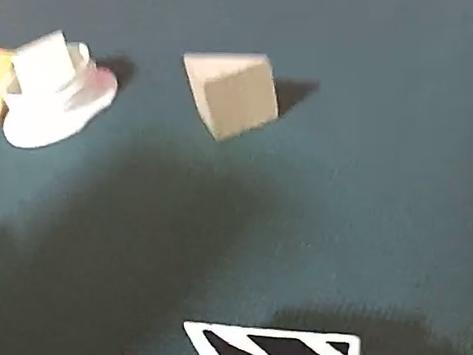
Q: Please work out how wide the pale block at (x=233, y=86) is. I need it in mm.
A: Something like 32 millimetres.
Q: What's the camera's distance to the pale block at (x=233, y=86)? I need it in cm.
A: Looks like 19.7 centimetres.
